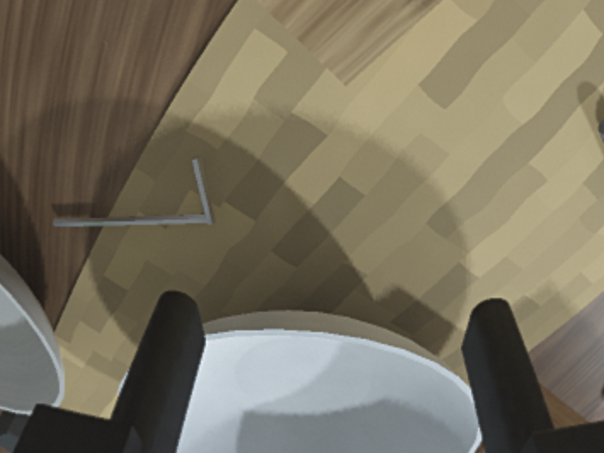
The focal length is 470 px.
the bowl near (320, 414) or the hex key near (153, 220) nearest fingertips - The hex key.
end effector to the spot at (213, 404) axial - 2.9 inches.
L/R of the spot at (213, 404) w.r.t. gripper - Left.
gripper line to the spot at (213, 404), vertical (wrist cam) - 5.9 inches down.
